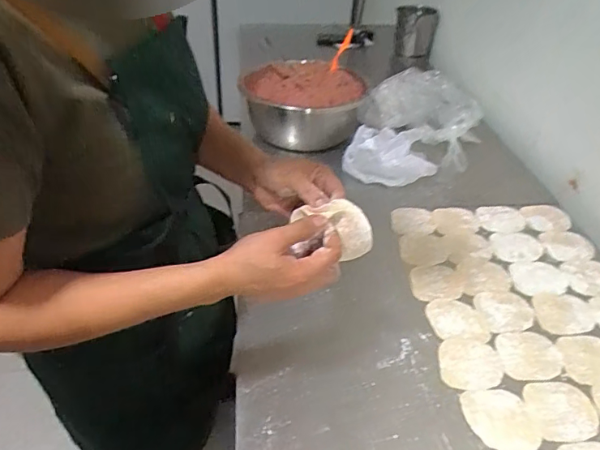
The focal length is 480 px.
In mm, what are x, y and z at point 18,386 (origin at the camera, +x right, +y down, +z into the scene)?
(-803, 460, 1348)

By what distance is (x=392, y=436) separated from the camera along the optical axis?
53.5cm

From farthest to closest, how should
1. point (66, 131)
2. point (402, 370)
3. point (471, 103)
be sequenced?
point (471, 103), point (402, 370), point (66, 131)

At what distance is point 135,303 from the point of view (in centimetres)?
43.3

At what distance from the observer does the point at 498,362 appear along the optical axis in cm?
61.6

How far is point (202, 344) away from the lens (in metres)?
0.739

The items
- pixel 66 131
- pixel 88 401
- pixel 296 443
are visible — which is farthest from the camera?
pixel 88 401

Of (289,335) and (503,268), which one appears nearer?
(289,335)

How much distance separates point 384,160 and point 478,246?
226mm

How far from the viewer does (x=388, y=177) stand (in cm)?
89.5

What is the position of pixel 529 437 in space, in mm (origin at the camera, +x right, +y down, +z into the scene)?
(255, 236, 540)

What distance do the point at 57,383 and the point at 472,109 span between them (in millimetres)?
936

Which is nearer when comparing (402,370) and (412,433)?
(412,433)

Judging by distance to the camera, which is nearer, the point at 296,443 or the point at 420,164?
the point at 296,443

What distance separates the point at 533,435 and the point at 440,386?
108 mm

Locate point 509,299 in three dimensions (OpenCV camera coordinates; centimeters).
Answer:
(30.3, 10.8, 70.1)

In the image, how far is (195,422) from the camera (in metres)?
0.785

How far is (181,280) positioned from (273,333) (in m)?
0.249

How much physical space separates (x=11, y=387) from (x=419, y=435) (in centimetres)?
127.3

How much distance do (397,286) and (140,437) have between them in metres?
0.476

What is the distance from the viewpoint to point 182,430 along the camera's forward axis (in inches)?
30.80

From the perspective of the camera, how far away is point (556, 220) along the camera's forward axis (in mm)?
835

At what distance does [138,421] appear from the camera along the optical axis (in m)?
0.761
